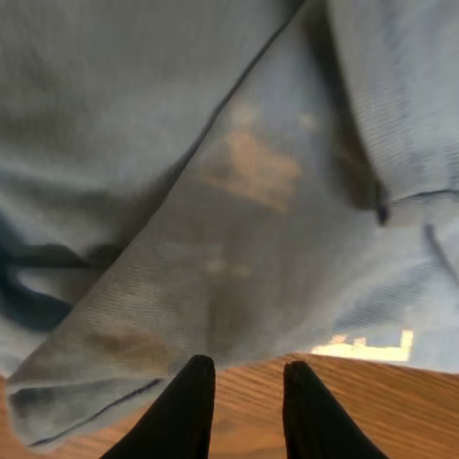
how far should the hand go to the side and up or down to be in front of the cloth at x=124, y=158
Reply in plain English.
Answer: The alignment correction needed for the cloth in the end effector's frame is 32 mm to the left and 42 mm up.
if the hand moves 20 mm straight ahead, does it still fall short of the cloth
True or false?
Answer: true
